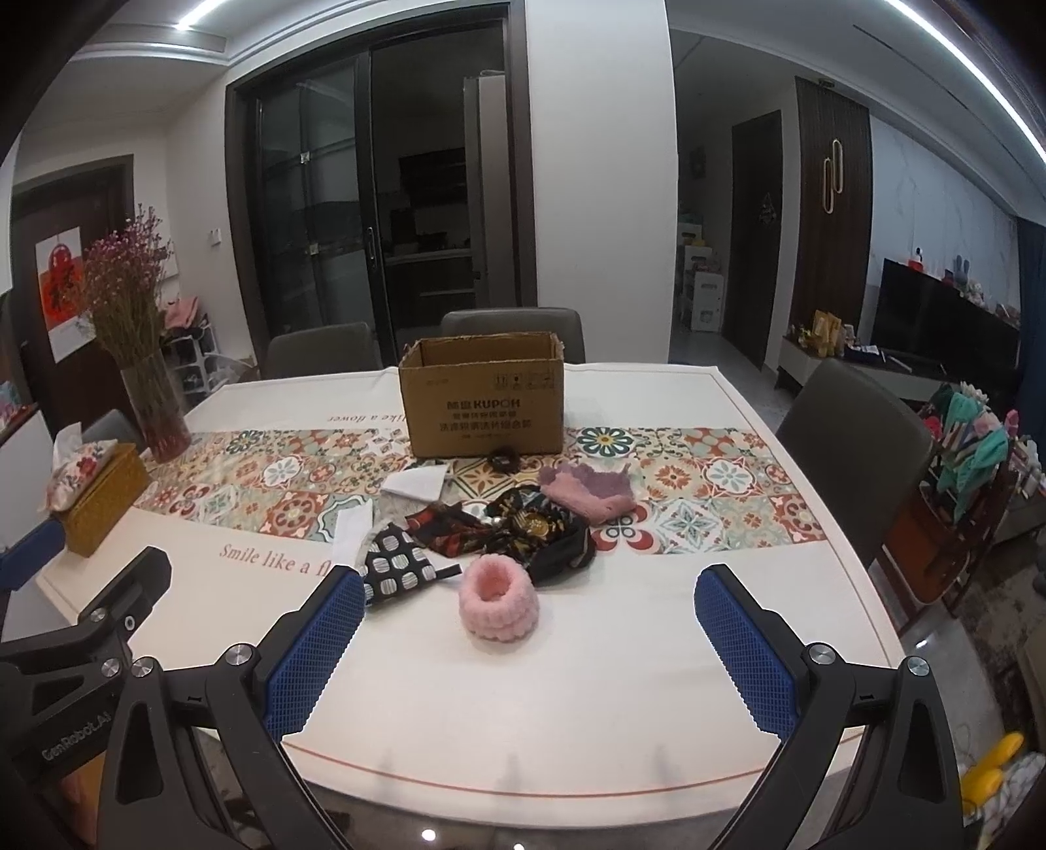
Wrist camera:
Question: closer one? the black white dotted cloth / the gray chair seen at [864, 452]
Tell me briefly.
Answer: the black white dotted cloth

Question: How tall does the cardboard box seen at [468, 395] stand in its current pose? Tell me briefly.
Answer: It's 15.6 cm tall.

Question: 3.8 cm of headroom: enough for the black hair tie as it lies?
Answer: Yes.

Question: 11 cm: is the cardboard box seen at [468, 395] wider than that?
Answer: Yes.

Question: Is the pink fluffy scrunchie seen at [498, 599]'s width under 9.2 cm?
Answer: Yes.

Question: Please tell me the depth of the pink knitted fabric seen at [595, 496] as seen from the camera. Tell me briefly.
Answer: It's 52.2 cm away.

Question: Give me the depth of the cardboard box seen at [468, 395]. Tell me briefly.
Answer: Close to 55.6 cm.

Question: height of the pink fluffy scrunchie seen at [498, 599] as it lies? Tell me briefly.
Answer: I'd say 5.2 cm.

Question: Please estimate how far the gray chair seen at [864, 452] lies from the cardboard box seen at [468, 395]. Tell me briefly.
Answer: That's roughly 68.0 cm.

